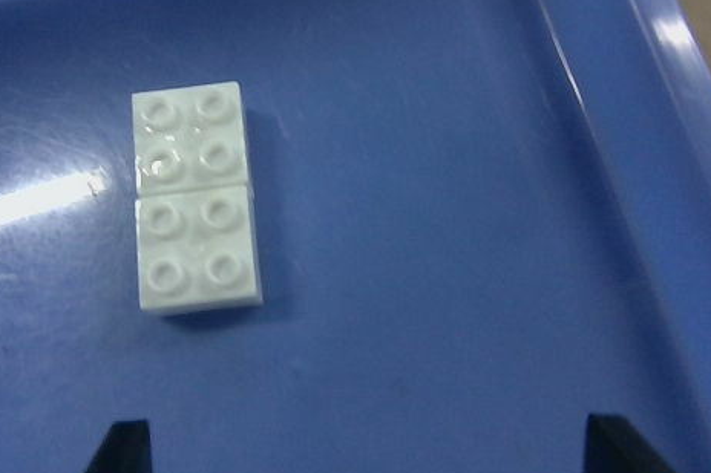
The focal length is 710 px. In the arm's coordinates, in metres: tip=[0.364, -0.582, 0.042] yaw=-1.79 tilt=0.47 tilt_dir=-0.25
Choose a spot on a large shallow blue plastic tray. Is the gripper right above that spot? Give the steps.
Large shallow blue plastic tray: pixel (520, 238)
Going straight down, the gripper lands at: (353, 435)
Gap right in the picture ≈ 0.052 m
Gap up in the picture ≈ 0.056 m
Picture right, in the arm's axes = (cos(yaw), sin(yaw)) = (cos(-1.79), sin(-1.79)) = (-0.217, -0.976)
Picture up, in the arm's axes = (-sin(yaw), cos(yaw)) = (0.976, -0.217)
Move = gap right · picture right + gap up · picture up = 0.052 · (-0.217, -0.976) + 0.056 · (0.976, -0.217) = (0.043, -0.063) m
Target = tip + move = (0.364, -0.582) + (0.043, -0.063) = (0.407, -0.645) m
Distance to move = √(0.043² + (-0.063)²) = 0.076 m
Lined up (within 0.02 m)? 0.076 ≥ 0.02, so no
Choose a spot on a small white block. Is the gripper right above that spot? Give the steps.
Small white block: pixel (196, 247)
Going straight down, the gripper lands at: (353, 435)
Gap right in the picture ≈ -0.043 m
Gap up in the picture ≈ 0.050 m
Picture right, in the arm's axes = (cos(yaw), sin(yaw)) = (cos(-1.79), sin(-1.79)) = (-0.217, -0.976)
Picture up, in the arm's axes = (-sin(yaw), cos(yaw)) = (0.976, -0.217)
Move = gap right · picture right + gap up · picture up = -0.043 · (-0.217, -0.976) + 0.050 · (0.976, -0.217) = (0.058, 0.031) m
Target = tip + move = (0.364, -0.582) + (0.058, 0.031) = (0.422, -0.551) m
Distance to move = √(0.058² + 0.031²) = 0.066 m
Lined up (within 0.02 m)? 0.066 ≥ 0.02, so no
